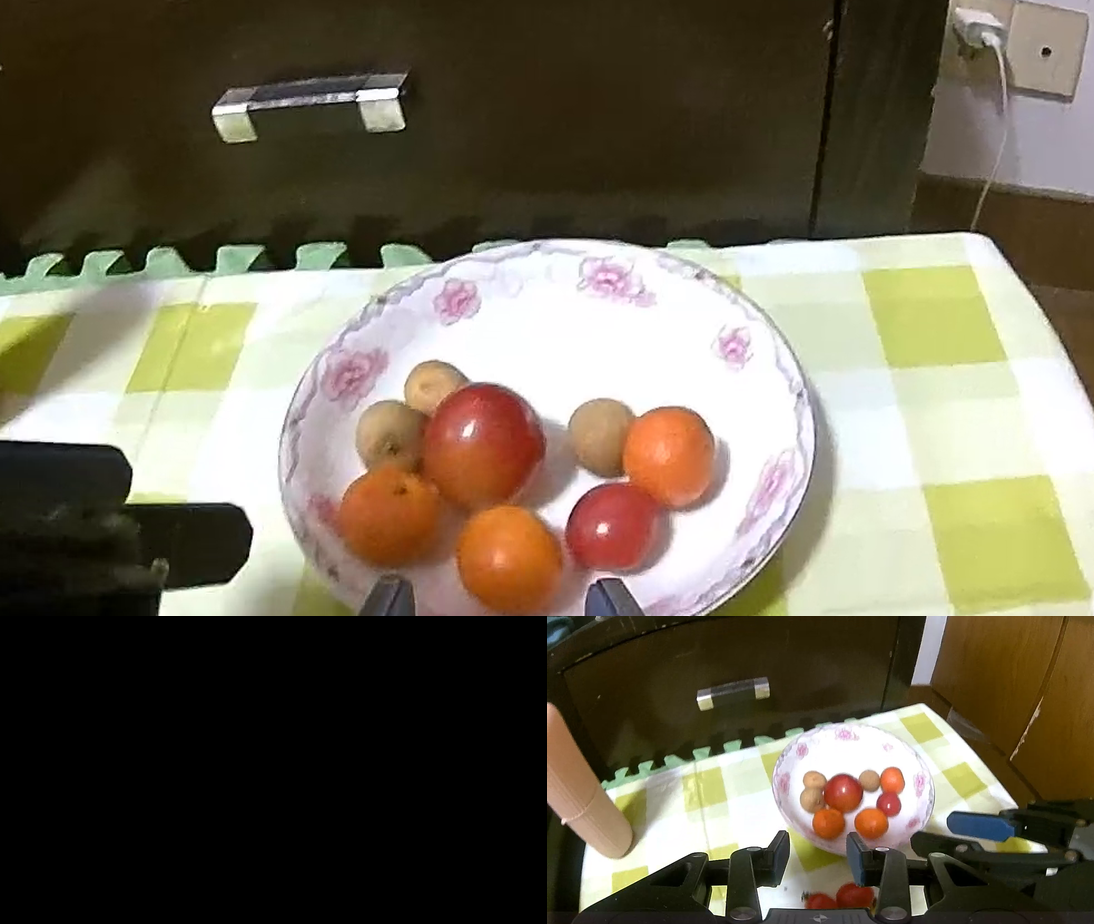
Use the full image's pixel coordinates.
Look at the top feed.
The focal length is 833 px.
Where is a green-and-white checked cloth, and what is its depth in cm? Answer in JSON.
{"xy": [979, 435], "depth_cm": 28.4}
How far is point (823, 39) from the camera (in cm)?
30.0
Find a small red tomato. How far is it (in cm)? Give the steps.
Location: (613, 527)
Edges: (569, 518), (659, 534)
Apparent size = √((659 - 569)² + (534 - 518)²) = 91 px
Actual size ≈ 2.9 cm
Depth = focal length · actual size / apparent size = 833 · 2.9 / 91 = 26.5 cm
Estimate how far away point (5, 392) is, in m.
0.37
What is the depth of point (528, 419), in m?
0.27
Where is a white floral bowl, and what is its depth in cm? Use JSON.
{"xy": [768, 410], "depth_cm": 28.1}
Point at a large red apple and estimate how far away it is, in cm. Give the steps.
Location: (484, 443)
Edges: (439, 490), (525, 402)
Apparent size = √((525 - 439)² + (490 - 402)²) = 123 px
Actual size ≈ 4.1 cm
Depth = focal length · actual size / apparent size = 833 · 4.1 / 123 = 27.8 cm
